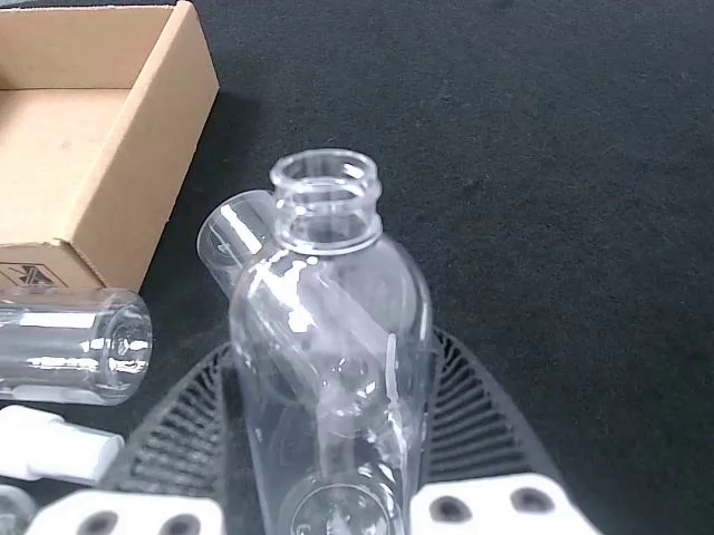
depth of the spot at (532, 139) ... 0.235 metres
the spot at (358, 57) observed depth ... 0.276 metres
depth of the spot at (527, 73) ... 0.258 metres
